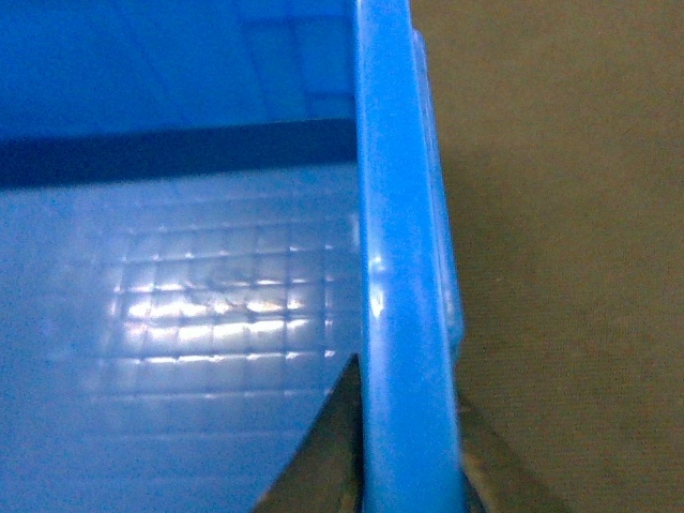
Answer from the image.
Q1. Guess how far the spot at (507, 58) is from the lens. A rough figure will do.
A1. Approximately 14 inches

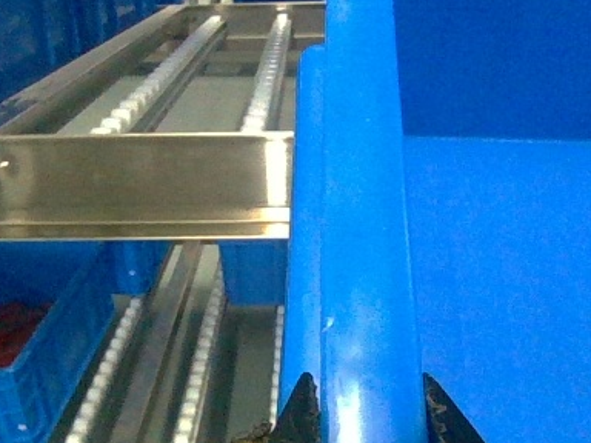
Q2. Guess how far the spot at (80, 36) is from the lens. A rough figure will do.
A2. Approximately 37 inches

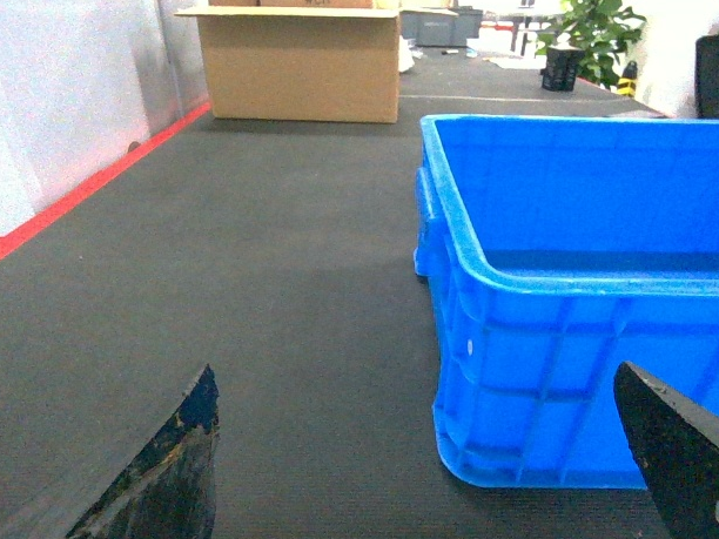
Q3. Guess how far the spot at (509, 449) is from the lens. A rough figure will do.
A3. Approximately 12 inches

